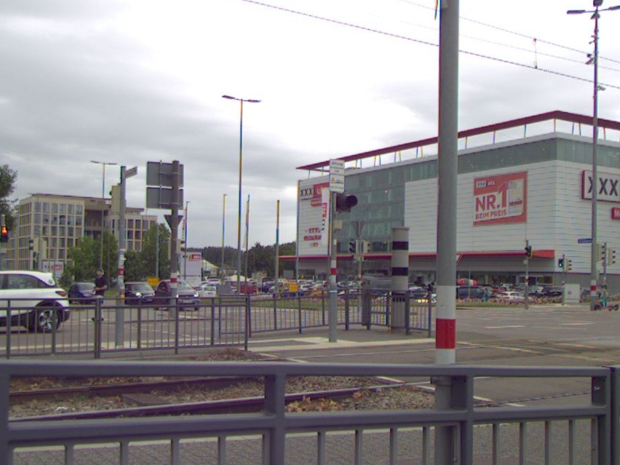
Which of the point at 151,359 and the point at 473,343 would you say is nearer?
the point at 151,359

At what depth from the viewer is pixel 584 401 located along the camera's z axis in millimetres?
8136

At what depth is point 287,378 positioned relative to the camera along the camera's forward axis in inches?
388

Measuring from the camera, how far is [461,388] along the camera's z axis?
8789 mm

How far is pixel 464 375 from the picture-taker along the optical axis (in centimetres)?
997

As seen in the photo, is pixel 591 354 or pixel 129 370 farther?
pixel 591 354

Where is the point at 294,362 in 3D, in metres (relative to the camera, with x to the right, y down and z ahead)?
(-0.27, 1.93, 11.04)

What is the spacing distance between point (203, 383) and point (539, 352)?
6.27 metres

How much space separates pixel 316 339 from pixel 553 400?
6521 millimetres

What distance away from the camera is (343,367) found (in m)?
10.2

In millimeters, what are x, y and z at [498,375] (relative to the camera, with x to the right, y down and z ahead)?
(2545, 1899, 10078)

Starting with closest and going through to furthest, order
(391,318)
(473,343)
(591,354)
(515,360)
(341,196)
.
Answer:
1. (515,360)
2. (591,354)
3. (473,343)
4. (341,196)
5. (391,318)

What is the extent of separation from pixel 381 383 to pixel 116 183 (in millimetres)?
7674

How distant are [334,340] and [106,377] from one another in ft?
17.4

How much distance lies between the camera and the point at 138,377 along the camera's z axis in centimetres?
1006

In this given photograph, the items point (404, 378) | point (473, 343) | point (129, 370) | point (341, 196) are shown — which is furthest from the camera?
point (341, 196)

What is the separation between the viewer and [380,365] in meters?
10.5

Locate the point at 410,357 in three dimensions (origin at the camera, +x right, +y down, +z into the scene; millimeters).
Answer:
(1580, 1949, 11701)

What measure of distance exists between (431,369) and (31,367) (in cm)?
566

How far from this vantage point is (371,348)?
1288 cm

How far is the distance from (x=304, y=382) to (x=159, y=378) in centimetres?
195

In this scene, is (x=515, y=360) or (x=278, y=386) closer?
(x=278, y=386)

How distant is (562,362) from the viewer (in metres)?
11.6
